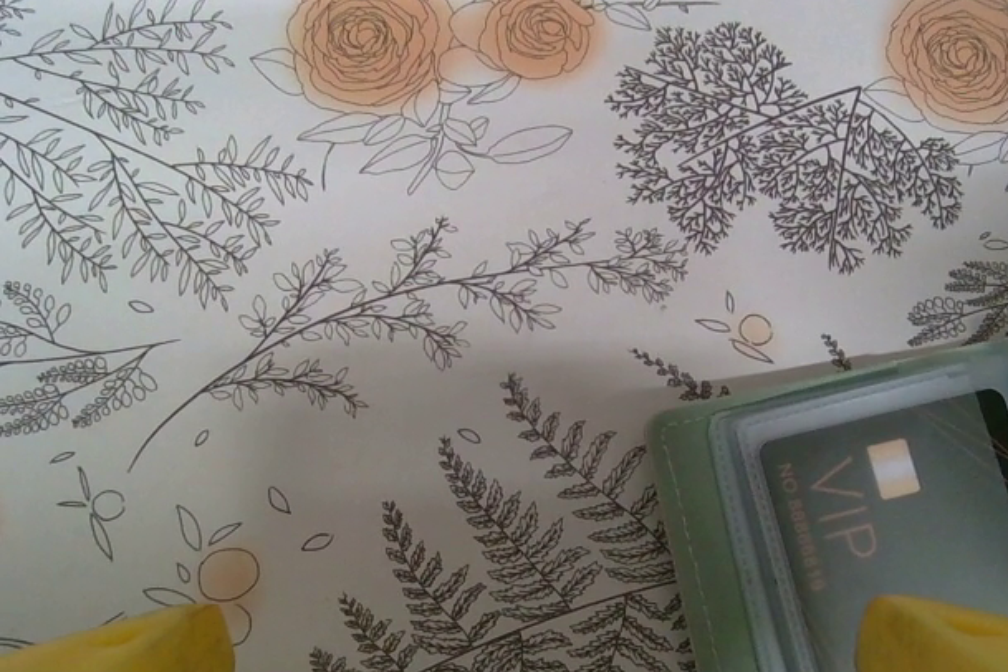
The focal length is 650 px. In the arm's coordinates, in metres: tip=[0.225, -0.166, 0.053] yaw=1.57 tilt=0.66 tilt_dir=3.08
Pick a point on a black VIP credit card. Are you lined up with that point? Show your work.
Black VIP credit card: at (927, 494)
Where the gripper would land if it went straight down: (537, 598)
Offset right in the image ~ 0.078 m
Offset up in the image ~ 0.020 m
Image right, in the arm's axes = (cos(yaw), sin(yaw)) = (cos(1.57), sin(1.57)) = (0.001, 1.000)
Image up, in the arm's axes = (-sin(yaw), cos(yaw)) = (-1.000, 0.001)
Move = offset right * image right + offset up * image up = 0.078 * (0.001, 1.000) + 0.020 * (-1.000, 0.001) = (-0.020, 0.078) m
Goal = tip + move = (0.225, -0.166) + (-0.020, 0.078) = (0.205, -0.088) m
Length of the move = sqrt((-0.020)**2 + 0.078**2) = 0.081 m
Lined up (within 0.02 m)? 0.081 >= 0.02, so no
